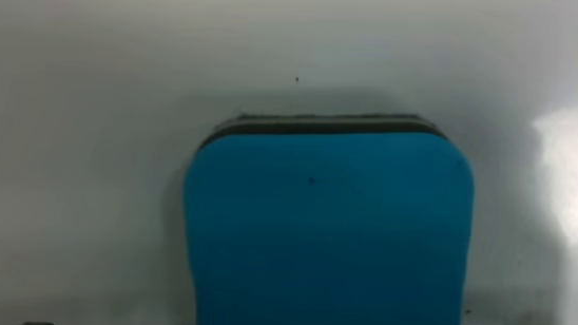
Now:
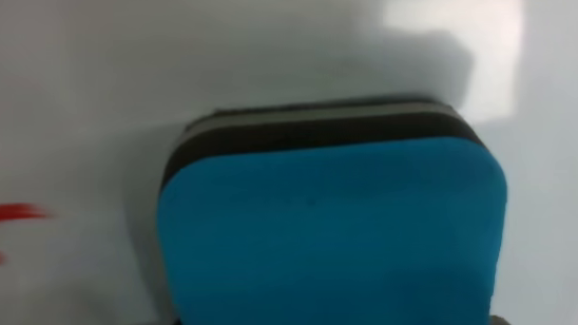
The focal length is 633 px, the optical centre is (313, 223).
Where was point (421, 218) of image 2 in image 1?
moved
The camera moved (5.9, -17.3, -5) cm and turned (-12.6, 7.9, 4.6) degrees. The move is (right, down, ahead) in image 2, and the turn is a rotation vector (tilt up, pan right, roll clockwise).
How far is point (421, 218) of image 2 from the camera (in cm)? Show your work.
Same point in image 1: it moved, so can't triangulate
Depth ~ 10.8 cm
